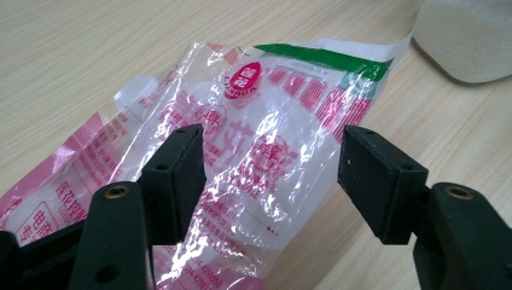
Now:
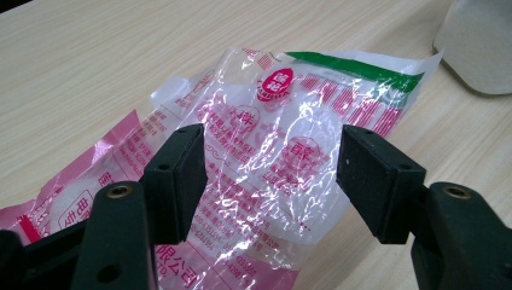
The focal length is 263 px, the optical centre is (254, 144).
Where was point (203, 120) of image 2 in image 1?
[164, 122]
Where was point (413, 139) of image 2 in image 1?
[389, 131]
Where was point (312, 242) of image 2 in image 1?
[279, 247]
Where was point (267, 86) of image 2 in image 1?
[234, 82]
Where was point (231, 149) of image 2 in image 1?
hidden
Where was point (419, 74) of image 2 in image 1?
[388, 60]
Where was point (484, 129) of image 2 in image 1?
[461, 118]
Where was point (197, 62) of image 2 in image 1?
[167, 59]
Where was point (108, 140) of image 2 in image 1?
[69, 146]
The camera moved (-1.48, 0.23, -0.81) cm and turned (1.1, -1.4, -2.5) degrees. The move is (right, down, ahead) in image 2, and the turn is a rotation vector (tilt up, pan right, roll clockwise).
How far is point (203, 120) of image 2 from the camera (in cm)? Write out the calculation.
Same point in image 1: (164, 122)
Lens distortion: small
Corrected for the turn = (164, 122) rotated by (-1.1, 1.4, 2.5) degrees = (172, 124)
Disparity in x = 172 - 203 = -31 px
Pixels from centre = 172 - 254 = -82 px
Depth = (focal length * move right - pixels from centre * move ahead) / disparity = (263 * (-1.48) - (-82) * (-0.81)) / (-31) = (-389.24 - 66.42) / (-31) = -455.66 / (-31) = 14.7 cm
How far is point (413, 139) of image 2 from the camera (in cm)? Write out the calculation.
Same point in image 1: (389, 131)
Lens distortion: small
Corrected for the turn = (389, 131) rotated by (-1.1, 1.4, 2.5) degrees = (397, 142)
Disparity in x = 397 - 413 = -16 px
Pixels from centre = 397 - 254 = 143 px
Depth = (focal length * move right - pixels from centre * move ahead) / disparity = (263 * (-1.48) - 143 * (-0.81)) / (-16) = (-389.24 - (-115.83)) / (-16) = -273.41 / (-16) = 17.1 cm
